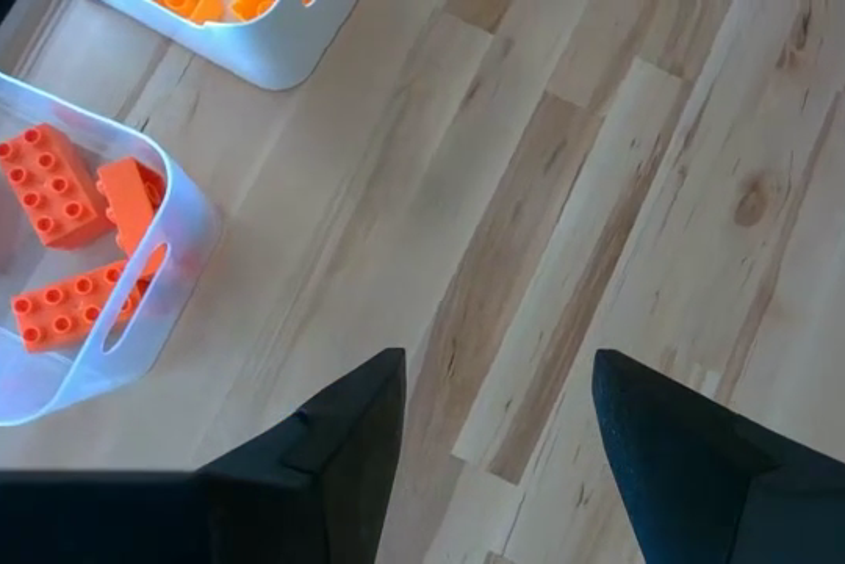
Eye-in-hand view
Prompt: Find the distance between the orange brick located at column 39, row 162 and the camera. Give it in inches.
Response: around 10.7 inches

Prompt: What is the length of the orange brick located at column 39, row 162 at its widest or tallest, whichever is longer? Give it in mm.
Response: around 65 millimetres

